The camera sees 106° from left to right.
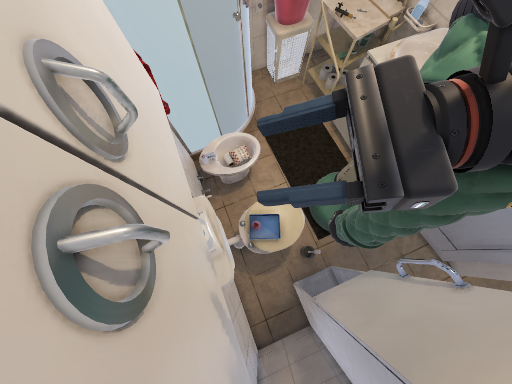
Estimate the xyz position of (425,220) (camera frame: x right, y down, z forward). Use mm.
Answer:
(206, 35, 234)

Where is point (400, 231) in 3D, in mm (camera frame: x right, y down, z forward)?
(214, 59, 285)

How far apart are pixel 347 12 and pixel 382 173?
6.117 ft

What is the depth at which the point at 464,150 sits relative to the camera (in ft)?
0.40

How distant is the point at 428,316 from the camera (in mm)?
492

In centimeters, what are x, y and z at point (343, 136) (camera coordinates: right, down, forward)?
(84.8, -53.8, 186.3)

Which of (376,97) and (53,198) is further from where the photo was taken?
(376,97)

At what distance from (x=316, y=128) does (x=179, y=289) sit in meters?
2.11

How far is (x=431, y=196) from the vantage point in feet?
0.38

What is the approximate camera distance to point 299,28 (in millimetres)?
1696

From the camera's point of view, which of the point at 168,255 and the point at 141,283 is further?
the point at 168,255

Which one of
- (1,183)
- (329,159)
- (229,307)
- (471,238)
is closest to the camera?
(1,183)

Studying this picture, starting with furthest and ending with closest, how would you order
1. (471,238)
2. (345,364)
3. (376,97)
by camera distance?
(471,238)
(345,364)
(376,97)

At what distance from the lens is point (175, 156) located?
0.34 meters

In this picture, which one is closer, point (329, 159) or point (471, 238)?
point (471, 238)

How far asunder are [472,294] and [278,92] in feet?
7.19

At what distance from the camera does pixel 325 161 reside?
1.90 metres

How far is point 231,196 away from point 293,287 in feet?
3.09

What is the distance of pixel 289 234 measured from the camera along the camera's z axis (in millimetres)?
1261

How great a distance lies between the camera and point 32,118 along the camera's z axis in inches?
3.56

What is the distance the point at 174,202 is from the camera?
0.24m

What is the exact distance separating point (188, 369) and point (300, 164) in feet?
6.11

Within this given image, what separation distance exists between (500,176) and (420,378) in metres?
0.42
